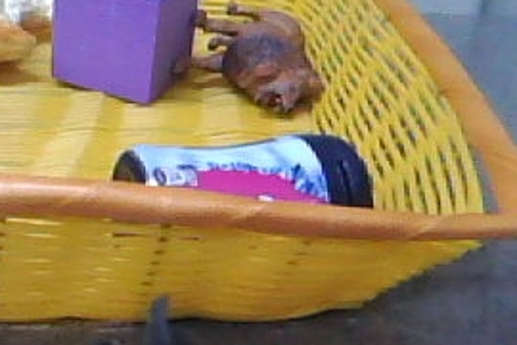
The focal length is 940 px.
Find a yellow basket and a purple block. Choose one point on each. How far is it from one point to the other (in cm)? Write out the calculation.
Yellow basket: at (4, 223), depth ≈ 25.5 cm
Purple block: at (123, 6), depth ≈ 46.9 cm
Difference across the image ≈ 9.7 cm
Depth difference = 46.9 - 25.5 = 21.4 cm
Distance = √(difference across the image² + depth difference²) = √(9.7² + 21.4²) = 23.5 cm
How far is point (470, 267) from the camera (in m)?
0.354
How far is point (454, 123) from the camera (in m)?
0.327
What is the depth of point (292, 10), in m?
0.588
